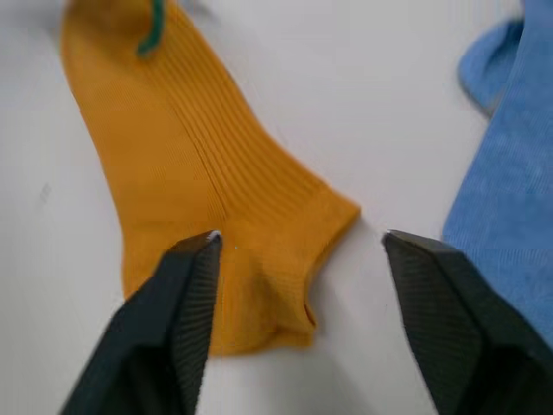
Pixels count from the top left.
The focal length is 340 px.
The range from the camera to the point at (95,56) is 0.202 m.
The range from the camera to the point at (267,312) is 0.131 m.
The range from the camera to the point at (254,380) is 0.124 m.
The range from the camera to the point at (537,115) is 0.151 m.
